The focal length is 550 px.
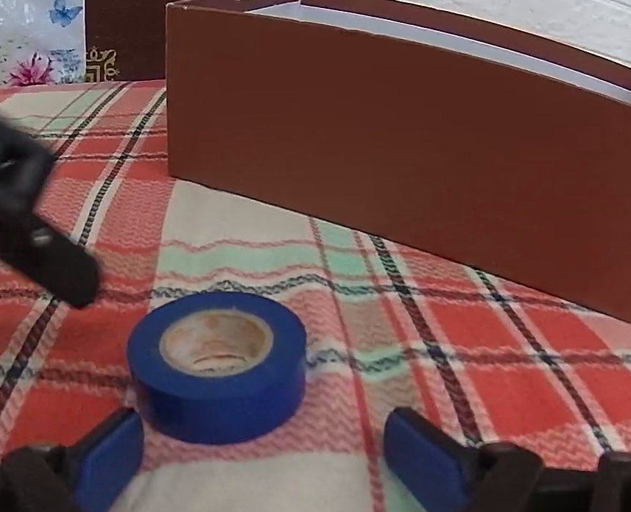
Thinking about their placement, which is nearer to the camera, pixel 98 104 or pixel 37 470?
pixel 37 470

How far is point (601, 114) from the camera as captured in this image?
0.670 ft

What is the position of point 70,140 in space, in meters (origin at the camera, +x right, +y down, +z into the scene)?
(-0.178, -0.088, 0.369)

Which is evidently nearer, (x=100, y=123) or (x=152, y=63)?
(x=100, y=123)

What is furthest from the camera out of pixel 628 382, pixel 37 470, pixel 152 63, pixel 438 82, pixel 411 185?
pixel 152 63

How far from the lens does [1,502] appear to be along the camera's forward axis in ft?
0.245

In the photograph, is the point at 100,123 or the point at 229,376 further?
the point at 100,123

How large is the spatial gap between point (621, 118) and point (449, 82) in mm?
77

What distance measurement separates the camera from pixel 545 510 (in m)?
0.083

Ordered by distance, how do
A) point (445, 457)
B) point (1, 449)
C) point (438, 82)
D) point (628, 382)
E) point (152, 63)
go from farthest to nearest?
point (152, 63)
point (438, 82)
point (628, 382)
point (1, 449)
point (445, 457)

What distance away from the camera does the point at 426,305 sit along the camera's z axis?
226 mm

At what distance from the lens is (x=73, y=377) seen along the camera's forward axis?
0.542 feet

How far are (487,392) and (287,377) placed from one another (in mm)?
72

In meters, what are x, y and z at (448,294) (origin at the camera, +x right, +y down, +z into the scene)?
(0.058, 0.016, 0.237)

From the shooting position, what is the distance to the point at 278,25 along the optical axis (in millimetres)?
241

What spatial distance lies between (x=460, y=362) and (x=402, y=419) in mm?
63

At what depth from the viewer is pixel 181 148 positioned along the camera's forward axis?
305 mm

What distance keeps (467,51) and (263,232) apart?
224 mm

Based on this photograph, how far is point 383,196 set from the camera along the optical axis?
0.879 ft

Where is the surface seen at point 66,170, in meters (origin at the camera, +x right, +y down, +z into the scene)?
(-0.155, -0.056, 0.317)

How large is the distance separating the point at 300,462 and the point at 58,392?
8.1 centimetres

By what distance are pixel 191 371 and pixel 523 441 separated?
10.2cm

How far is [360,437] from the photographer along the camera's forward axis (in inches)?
5.96
